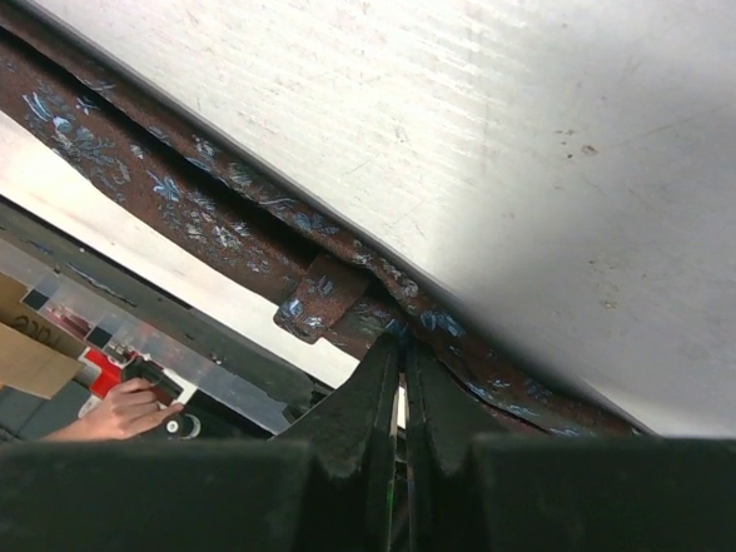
Along the camera's viewing axis, the spot at pixel (69, 70) is 127 mm out.
From the viewpoint of this photo, the spot at pixel (268, 63) is 91 mm away.
In this photo, of the spot at pixel (83, 485) and the spot at pixel (714, 270), the more distant one is the spot at pixel (714, 270).
